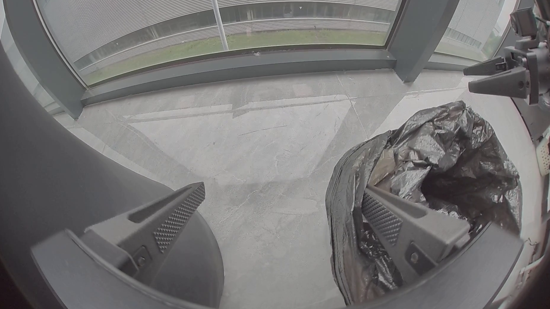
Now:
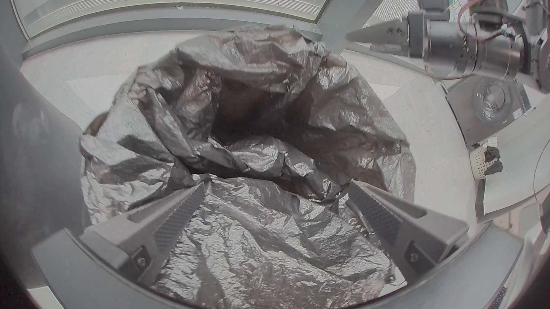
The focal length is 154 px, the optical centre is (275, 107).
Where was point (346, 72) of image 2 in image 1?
[486, 130]
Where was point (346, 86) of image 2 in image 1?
[486, 142]
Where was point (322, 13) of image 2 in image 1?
[390, 39]
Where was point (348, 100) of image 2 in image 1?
[487, 153]
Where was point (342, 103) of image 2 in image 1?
[482, 155]
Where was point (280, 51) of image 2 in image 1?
[462, 130]
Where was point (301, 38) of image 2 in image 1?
[462, 108]
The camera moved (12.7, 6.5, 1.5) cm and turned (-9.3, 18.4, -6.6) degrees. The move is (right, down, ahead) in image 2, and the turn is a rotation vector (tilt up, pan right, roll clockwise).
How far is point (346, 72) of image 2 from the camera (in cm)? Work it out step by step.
In image 1: (486, 130)
Lens distortion: too large to triangulate
Depth by eye: about 14.0 cm
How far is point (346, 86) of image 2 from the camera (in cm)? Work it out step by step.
In image 1: (486, 142)
Lens distortion: too large to triangulate
Depth by eye: about 14.0 cm
